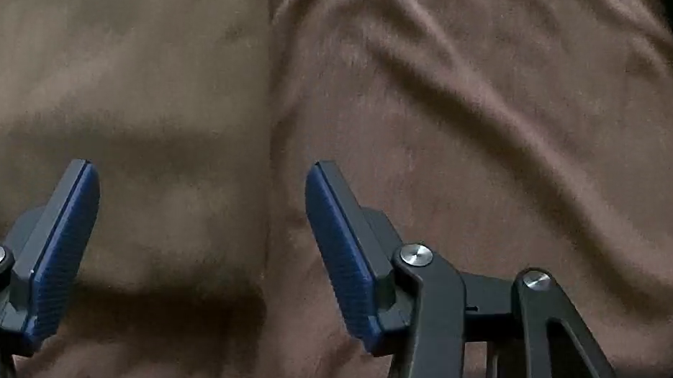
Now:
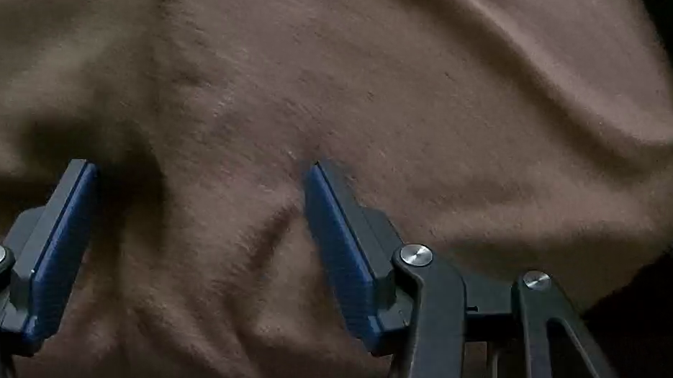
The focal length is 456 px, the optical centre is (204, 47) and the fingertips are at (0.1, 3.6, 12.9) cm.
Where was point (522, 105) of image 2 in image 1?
[571, 254]
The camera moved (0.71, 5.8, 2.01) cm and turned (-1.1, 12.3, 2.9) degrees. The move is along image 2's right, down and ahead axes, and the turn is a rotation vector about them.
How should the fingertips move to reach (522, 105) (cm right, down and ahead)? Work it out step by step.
Match in image 1: (571, 254)
Lens distortion: too large to triangulate
Estimated depth ≈ 14.3 cm
Right of the camera ≈ 12.3 cm
Down from the camera ≈ 2.2 cm
From the fingertips = (right, down, depth) - fingertips = (12.3, 2.2, 14.3) - (0.1, 3.6, 12.9) = (12.2, -1.4, 1.4) cm
Between the fingers? no
